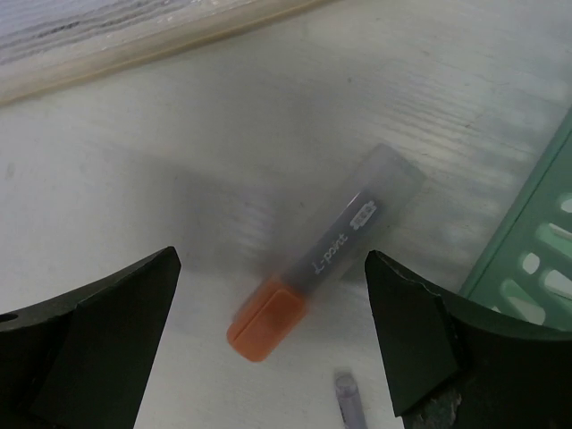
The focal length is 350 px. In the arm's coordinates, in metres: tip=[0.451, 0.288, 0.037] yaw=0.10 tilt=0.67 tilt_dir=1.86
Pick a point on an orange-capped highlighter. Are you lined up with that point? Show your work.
Orange-capped highlighter: pixel (386, 180)
Going straight down, the gripper lands at: (277, 248)
Gap right in the picture: about 0.047 m
Gap up in the picture: about 0.032 m
Picture right, in the arm's axes = (cos(yaw), sin(yaw)) = (cos(0.10), sin(0.10)) = (0.995, 0.100)
Picture up, in the arm's axes = (-sin(yaw), cos(yaw)) = (-0.100, 0.995)
Move = gap right * picture right + gap up * picture up = 0.047 * (0.995, 0.100) + 0.032 * (-0.100, 0.995) = (0.044, 0.037) m
Target = tip + move = (0.451, 0.288) + (0.044, 0.037) = (0.495, 0.325) m
Distance to move = sqrt(0.044^2 + 0.037^2) = 0.057 m
Lined up (within 0.02 m)? 0.057 >= 0.02, so no
